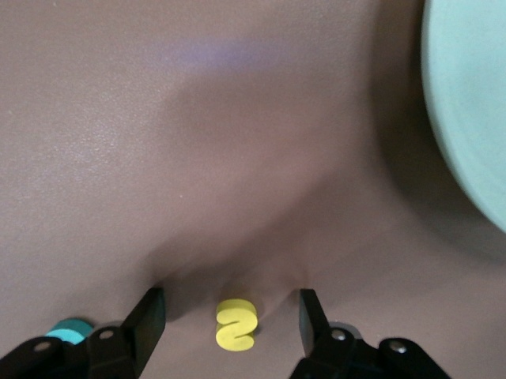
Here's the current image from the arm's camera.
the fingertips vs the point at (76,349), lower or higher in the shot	higher
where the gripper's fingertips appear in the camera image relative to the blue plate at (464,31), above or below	below
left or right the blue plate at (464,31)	right
